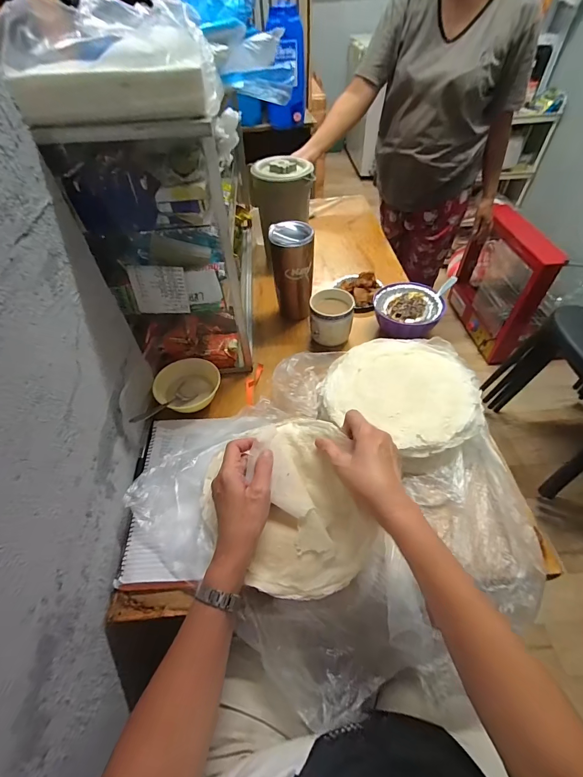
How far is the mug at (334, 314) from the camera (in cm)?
70.0
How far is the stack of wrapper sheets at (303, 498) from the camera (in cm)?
46.0
